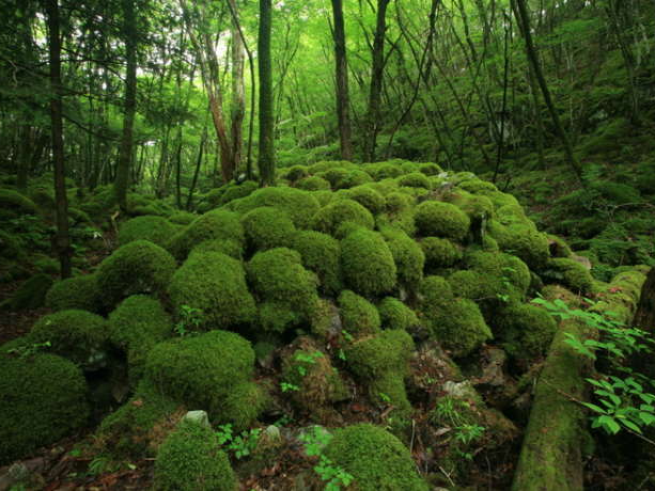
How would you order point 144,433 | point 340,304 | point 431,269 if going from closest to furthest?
1. point 144,433
2. point 340,304
3. point 431,269

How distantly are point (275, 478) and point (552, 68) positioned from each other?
724 inches

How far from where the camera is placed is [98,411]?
8.25ft

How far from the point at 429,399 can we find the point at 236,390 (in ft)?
5.91

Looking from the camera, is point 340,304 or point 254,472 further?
point 340,304

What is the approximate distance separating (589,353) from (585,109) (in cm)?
1103

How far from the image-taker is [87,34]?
512 centimetres

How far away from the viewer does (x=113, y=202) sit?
10692 millimetres

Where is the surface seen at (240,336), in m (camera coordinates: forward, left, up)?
(2.87, 0.82, -0.86)

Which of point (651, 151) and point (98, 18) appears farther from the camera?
point (651, 151)

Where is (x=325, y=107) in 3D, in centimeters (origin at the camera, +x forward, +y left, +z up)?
(2109, 17, 945)

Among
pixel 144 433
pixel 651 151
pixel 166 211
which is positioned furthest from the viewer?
pixel 166 211

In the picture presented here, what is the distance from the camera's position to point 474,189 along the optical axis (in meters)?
6.22

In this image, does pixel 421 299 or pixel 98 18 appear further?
pixel 98 18

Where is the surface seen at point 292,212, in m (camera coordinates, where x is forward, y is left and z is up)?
(4.14, 0.48, 0.44)

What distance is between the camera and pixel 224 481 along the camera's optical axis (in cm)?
190

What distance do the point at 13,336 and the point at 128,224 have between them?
7.59ft

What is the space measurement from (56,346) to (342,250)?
2911mm

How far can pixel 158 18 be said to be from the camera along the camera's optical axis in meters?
5.55

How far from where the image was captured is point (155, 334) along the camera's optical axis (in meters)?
2.73

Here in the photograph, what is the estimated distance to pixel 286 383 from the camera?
2585 mm

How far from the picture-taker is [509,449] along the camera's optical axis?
2.52 meters

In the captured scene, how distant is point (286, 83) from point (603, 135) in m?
15.4
